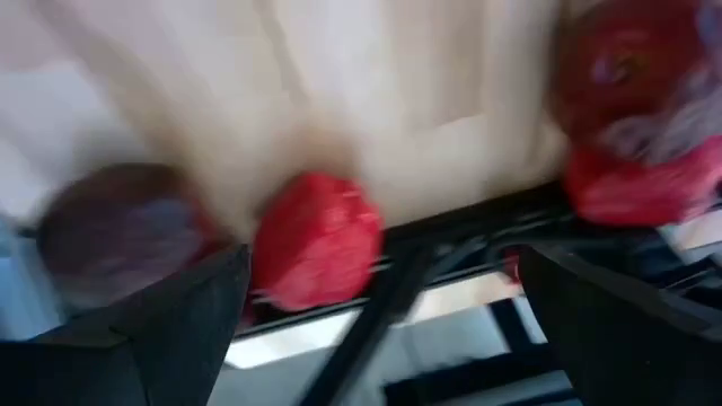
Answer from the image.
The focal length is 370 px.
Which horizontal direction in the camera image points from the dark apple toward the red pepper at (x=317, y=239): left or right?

right

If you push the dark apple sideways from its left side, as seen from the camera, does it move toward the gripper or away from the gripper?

toward the gripper

